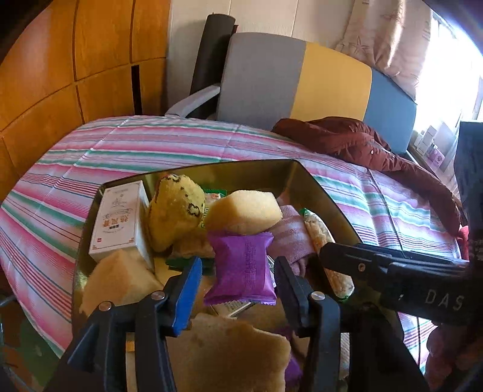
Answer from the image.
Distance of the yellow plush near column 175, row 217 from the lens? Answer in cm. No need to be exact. ~16 centimeters
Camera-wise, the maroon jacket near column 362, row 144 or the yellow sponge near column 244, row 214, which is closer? the yellow sponge
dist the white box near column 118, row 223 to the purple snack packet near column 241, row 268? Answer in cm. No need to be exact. ~12 centimeters
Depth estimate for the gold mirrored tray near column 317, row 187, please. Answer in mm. ~219 millimeters
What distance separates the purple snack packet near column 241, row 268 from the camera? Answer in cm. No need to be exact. ~13 centimeters
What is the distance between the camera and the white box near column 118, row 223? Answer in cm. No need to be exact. ~15 centimeters
